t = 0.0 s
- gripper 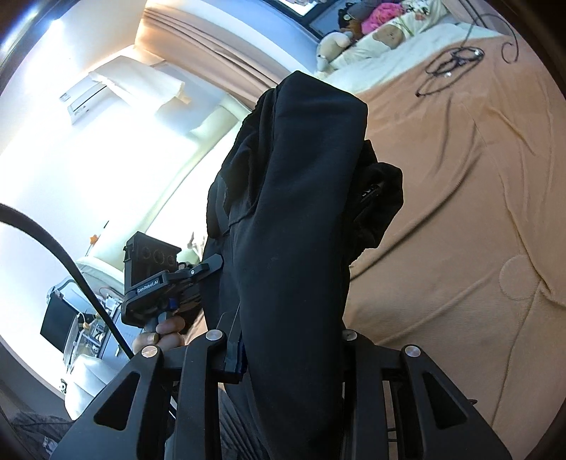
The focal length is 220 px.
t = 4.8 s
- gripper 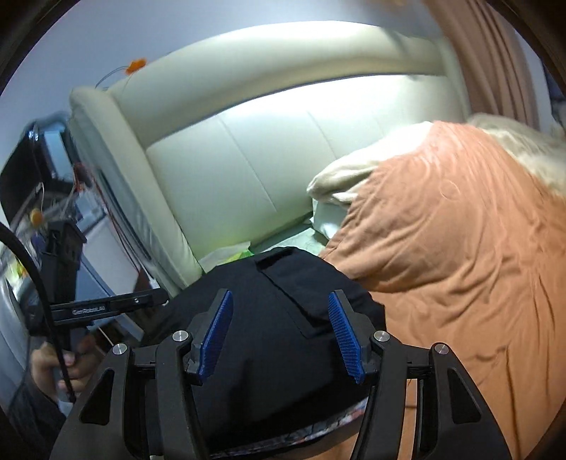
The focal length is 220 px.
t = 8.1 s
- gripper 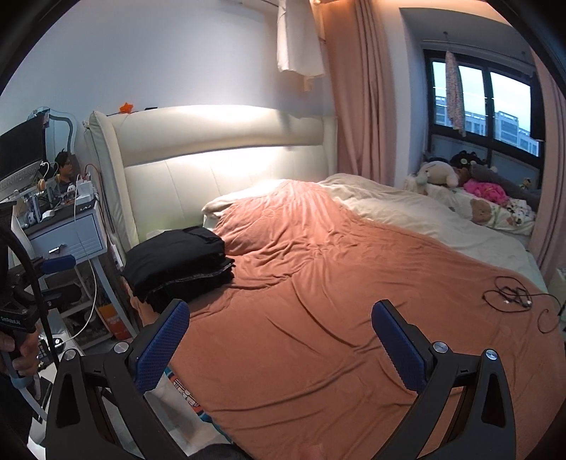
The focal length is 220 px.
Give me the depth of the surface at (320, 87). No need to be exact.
The surface at (320, 87) sits 157 cm from the camera.
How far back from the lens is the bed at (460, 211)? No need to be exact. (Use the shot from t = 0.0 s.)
The camera is separated from the bed at (460, 211) by 21 cm.
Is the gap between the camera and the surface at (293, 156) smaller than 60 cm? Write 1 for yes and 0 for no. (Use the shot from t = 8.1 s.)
0
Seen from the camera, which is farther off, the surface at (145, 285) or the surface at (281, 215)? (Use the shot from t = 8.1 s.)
Between the surface at (145, 285) and the surface at (281, 215), the more distant from the lens is the surface at (281, 215).
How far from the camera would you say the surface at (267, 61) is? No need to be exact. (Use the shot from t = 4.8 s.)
Seen from the camera, the surface at (267, 61) lies at a depth of 49 cm.
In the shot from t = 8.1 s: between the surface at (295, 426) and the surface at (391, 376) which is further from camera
Seen from the camera, of the surface at (295, 426) and the surface at (391, 376) the further one is the surface at (391, 376).
